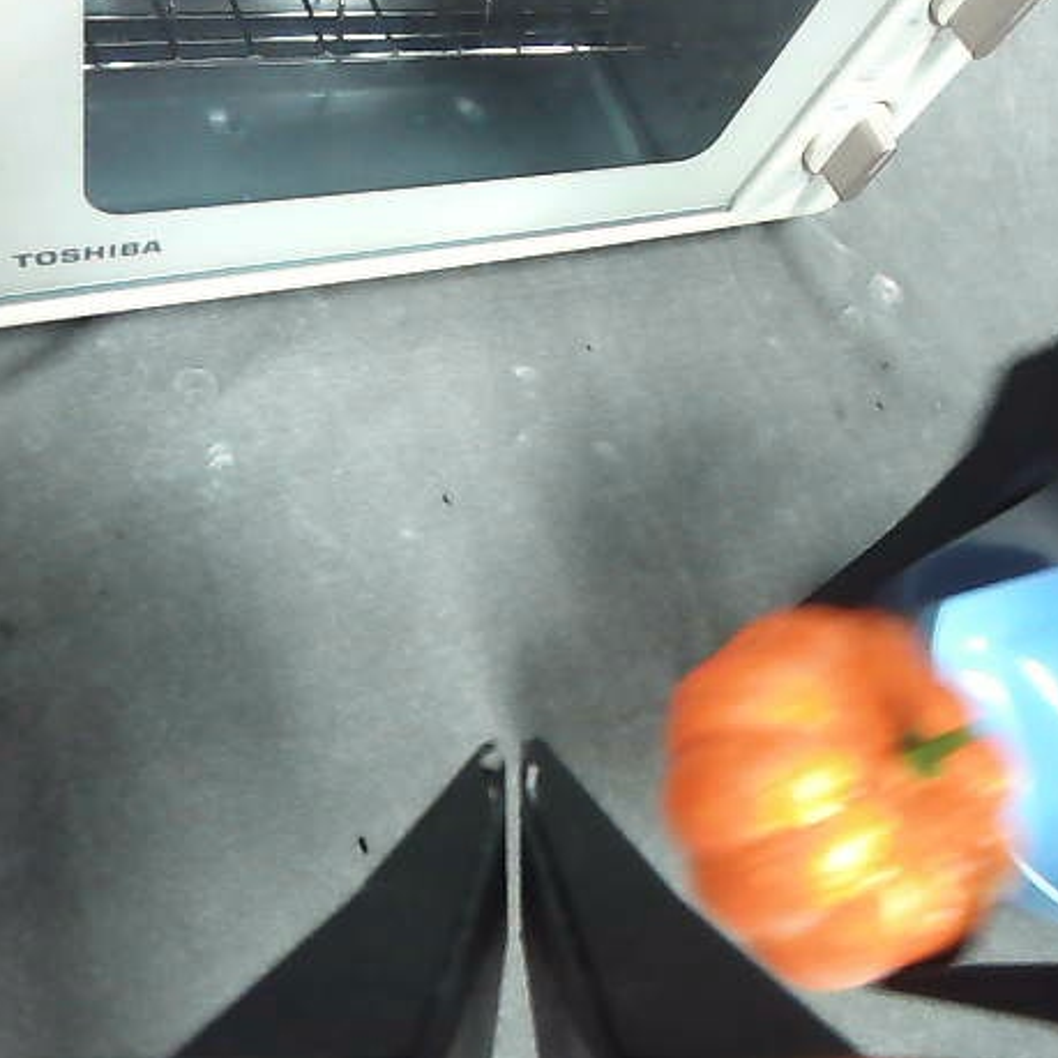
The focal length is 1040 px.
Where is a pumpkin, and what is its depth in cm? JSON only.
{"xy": [837, 796], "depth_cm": 20.2}
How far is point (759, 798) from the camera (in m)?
0.20
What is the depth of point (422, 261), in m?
0.38
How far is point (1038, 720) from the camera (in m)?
0.42
